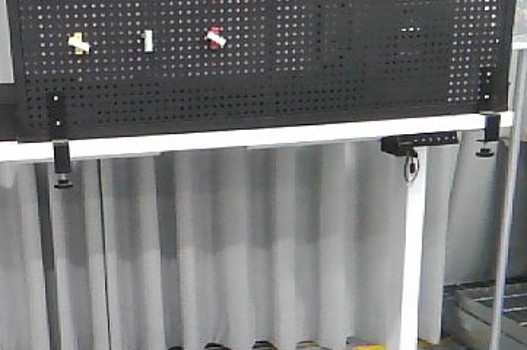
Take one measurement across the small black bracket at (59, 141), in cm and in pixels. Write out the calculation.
Physical size ≈ 17.7 cm
Opposite edges: (55, 93), (64, 189)
Size in the image = √((64 - 55)² + (189 - 93)²) = 96 px
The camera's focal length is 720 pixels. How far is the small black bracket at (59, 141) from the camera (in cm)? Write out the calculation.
Distance = focal length · physical size / size in the image = 720 · 17.7 / 96 = 132.8 cm
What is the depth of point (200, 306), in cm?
222.8
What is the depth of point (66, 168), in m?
1.323
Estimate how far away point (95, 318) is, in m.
2.177
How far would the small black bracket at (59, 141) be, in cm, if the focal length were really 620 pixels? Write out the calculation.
Distance = focal length · physical size / size in the image = 620 · 17.7 / 96 = 114.3 cm
